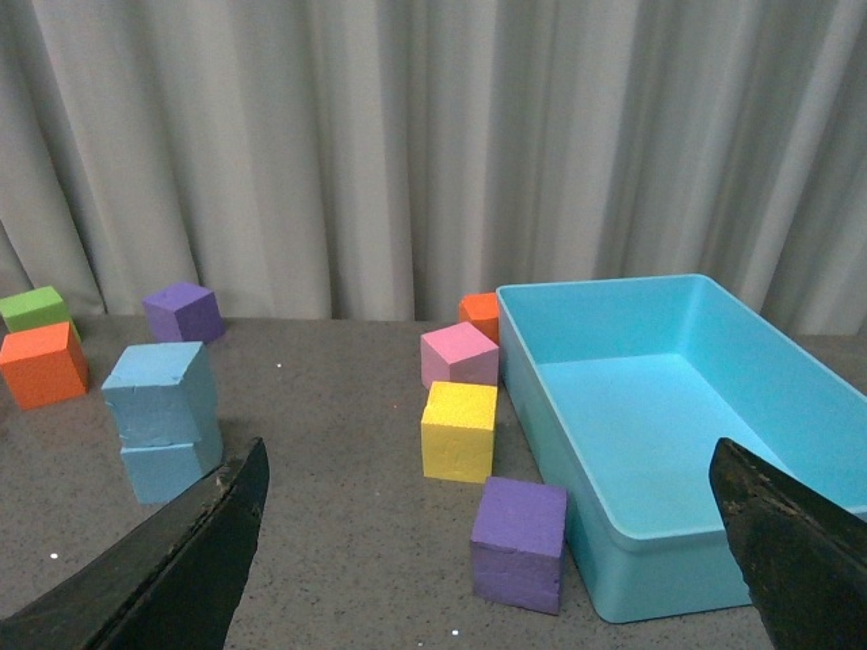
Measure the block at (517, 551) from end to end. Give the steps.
Real size ≈ 8.3 cm
Opposite edges: (512, 604), (524, 480)
Apparent size = √((524 - 512)² + (604 - 480)²) = 125 px
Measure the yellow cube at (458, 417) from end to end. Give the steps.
Real size ≈ 8.3 cm
Opposite edges: (454, 479), (461, 383)
Apparent size = √((461 - 454)² + (479 - 383)²) = 96 px
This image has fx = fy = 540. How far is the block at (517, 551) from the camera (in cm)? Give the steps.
Depth = focal length × real size / apparent size = 540 × 8.3 / 125 = 35.9 cm
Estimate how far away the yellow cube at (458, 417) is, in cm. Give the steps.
Depth = focal length × real size / apparent size = 540 × 8.3 / 96 = 46.7 cm
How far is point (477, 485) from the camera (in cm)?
46.6
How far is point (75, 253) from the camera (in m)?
0.699
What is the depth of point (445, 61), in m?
0.598
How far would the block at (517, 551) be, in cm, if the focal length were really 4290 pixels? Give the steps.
Depth = focal length × real size / apparent size = 4290 × 8.3 / 125 = 284.9 cm
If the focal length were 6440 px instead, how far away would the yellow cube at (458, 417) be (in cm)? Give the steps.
Depth = focal length × real size / apparent size = 6440 × 8.3 / 96 = 556.8 cm
